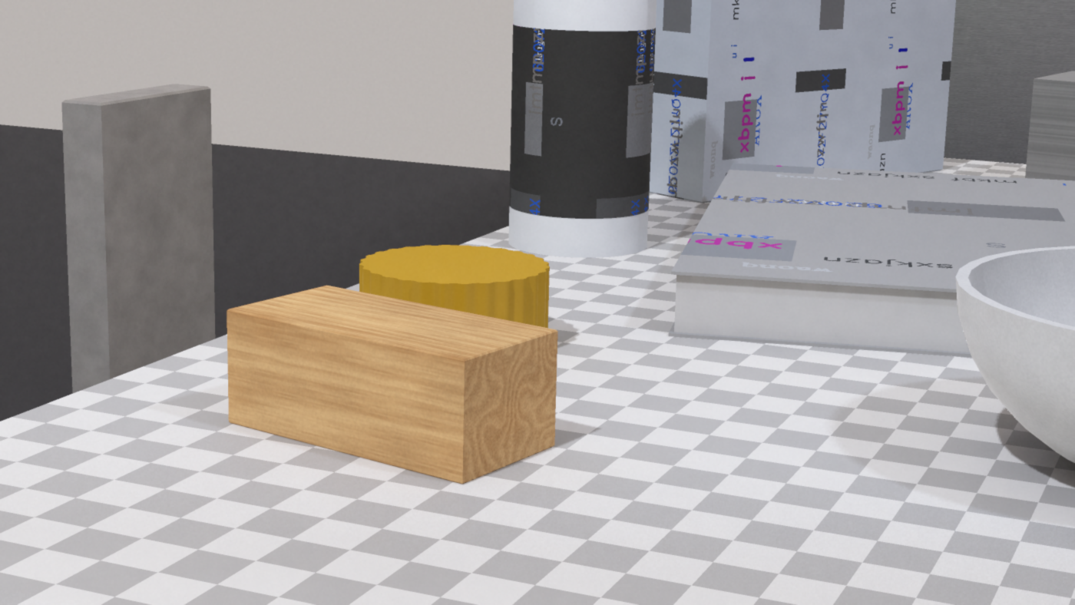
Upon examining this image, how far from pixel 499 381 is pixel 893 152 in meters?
0.51

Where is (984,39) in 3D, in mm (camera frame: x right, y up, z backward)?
(532, 313, -2074)

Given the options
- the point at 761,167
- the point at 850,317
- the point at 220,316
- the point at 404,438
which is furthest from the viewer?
the point at 220,316

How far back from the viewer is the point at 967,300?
41.4 cm

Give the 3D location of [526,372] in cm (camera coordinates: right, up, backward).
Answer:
(-0.3, -1.7, -41.7)

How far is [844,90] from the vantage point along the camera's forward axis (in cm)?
83.7

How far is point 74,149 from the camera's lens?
9.229 feet

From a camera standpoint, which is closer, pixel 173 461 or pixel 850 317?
pixel 173 461

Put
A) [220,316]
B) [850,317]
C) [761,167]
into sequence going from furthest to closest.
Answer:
[220,316] → [761,167] → [850,317]

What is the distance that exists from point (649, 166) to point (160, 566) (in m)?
0.36

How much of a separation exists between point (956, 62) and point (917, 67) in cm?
127.2

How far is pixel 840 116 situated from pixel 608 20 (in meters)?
0.23

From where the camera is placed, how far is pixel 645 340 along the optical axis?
0.54 metres

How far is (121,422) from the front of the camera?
0.44m

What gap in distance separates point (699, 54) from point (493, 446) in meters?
0.40

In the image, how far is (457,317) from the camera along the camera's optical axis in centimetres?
43.5

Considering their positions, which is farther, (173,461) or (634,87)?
(634,87)

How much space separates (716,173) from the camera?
0.79 metres

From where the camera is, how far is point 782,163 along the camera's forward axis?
0.82 m

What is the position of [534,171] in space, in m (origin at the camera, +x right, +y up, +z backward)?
(-0.001, 0.050, -0.660)

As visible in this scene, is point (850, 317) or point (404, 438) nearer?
point (404, 438)

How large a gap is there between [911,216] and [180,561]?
0.37 m

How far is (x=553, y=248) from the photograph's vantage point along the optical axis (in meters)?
0.66
